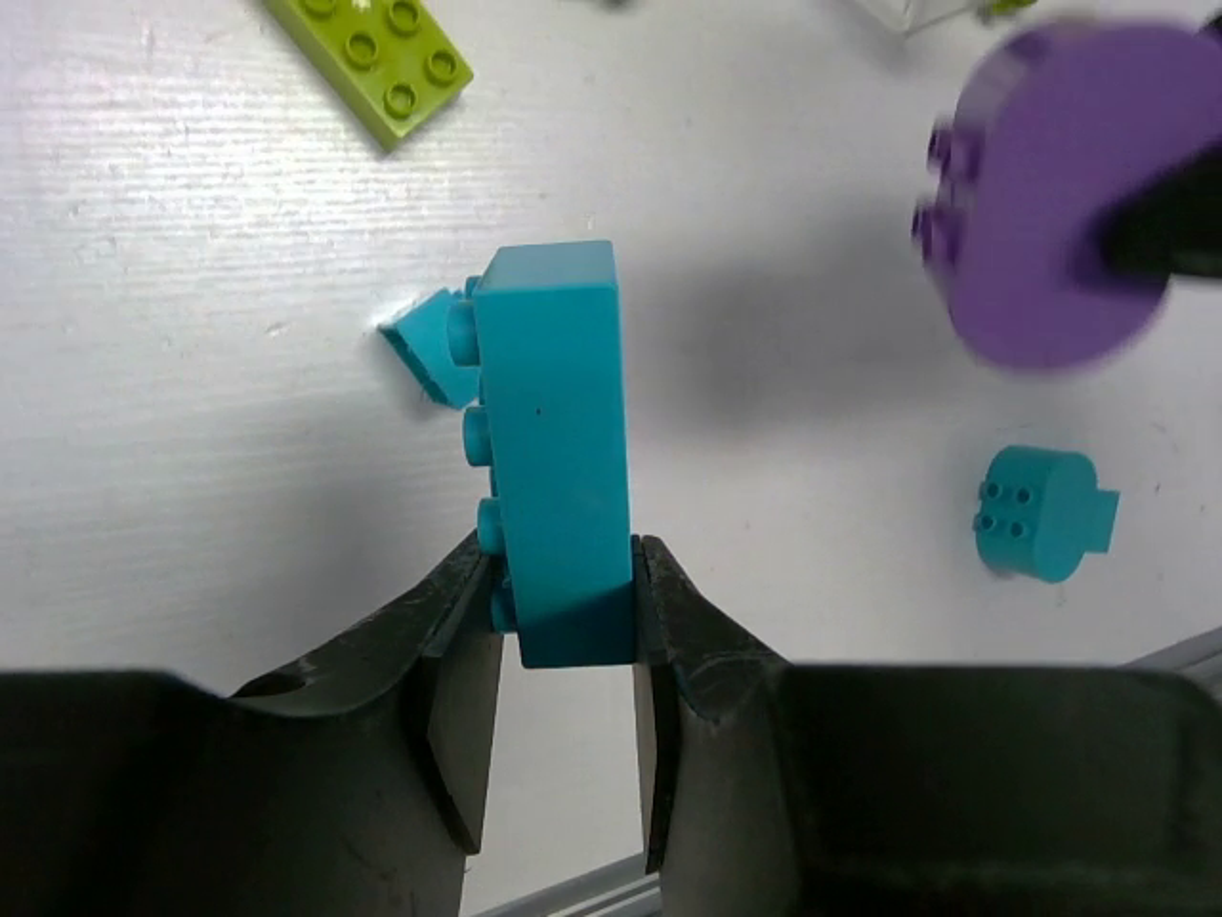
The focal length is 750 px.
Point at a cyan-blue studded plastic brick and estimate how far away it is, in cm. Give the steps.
Position in the image: (1045, 514)
Opposite edges: (979, 500), (1112, 528)
Span in the image = √((1112 − 979)² + (528 − 500)²) = 136 px
True span ≈ 6.6 cm
Depth = focal length × true span / span in the image = 750 × 6.6 / 136 = 36.4 cm
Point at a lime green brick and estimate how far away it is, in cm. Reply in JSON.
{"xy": [392, 65], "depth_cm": 21.3}
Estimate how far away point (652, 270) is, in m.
0.278
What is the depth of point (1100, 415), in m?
0.401
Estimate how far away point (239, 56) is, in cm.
21.4
